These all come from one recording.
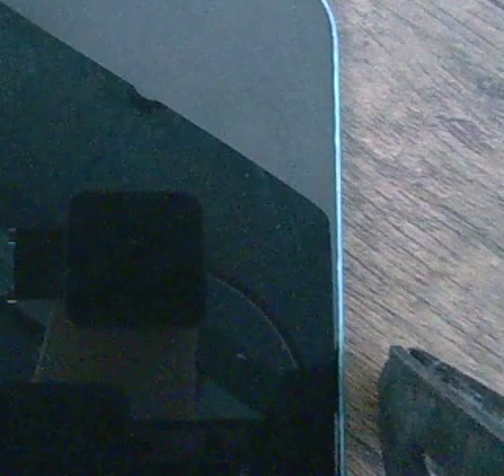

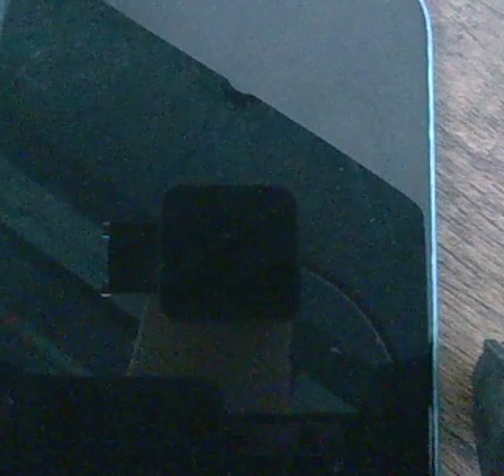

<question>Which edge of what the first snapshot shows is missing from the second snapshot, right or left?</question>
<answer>Right.</answer>
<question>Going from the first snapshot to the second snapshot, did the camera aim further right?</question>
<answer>No.</answer>
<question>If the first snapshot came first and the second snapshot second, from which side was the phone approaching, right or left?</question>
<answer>Left.</answer>
